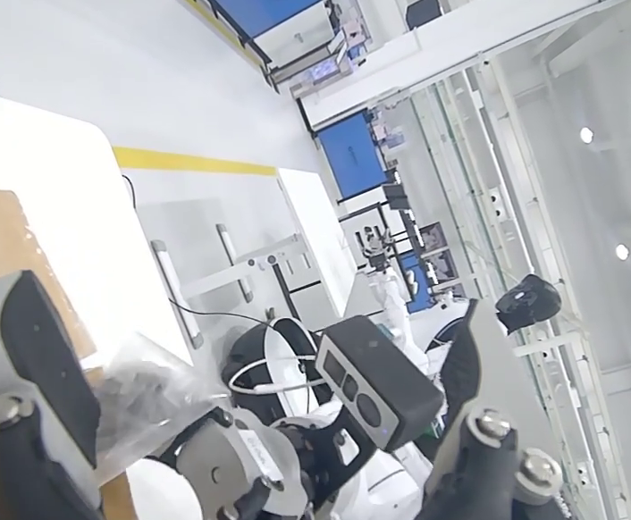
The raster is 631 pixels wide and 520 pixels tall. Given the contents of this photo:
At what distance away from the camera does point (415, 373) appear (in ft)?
0.710

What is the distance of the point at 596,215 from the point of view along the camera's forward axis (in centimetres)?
661.1

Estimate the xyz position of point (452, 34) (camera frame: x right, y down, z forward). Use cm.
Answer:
(172.4, -286.8, 575.4)

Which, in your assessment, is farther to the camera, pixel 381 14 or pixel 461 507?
pixel 381 14

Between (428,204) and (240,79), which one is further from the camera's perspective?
(428,204)

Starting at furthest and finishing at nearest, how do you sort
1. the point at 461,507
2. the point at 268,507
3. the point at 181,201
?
the point at 181,201, the point at 268,507, the point at 461,507

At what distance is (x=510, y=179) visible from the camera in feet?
22.663

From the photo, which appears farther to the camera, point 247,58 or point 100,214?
point 247,58

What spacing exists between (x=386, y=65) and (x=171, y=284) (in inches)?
210.74

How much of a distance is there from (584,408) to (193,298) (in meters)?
6.991

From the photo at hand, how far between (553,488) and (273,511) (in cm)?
18.2

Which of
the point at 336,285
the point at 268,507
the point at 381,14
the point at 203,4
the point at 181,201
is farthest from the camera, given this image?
the point at 381,14

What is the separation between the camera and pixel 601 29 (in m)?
5.915

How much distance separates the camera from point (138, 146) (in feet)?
6.459

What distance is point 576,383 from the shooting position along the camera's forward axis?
692.5 cm

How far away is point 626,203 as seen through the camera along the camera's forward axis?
6.245m

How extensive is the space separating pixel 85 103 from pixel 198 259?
0.879 meters

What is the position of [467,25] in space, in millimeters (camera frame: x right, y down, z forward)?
(1889, -2938, 5681)

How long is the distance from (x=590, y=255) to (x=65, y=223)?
7.544 meters

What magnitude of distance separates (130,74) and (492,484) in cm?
249.5

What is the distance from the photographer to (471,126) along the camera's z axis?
7.131m

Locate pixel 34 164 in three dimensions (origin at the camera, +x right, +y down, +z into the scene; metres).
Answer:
(-0.340, -0.118, 0.480)

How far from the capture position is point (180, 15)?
322.3 centimetres
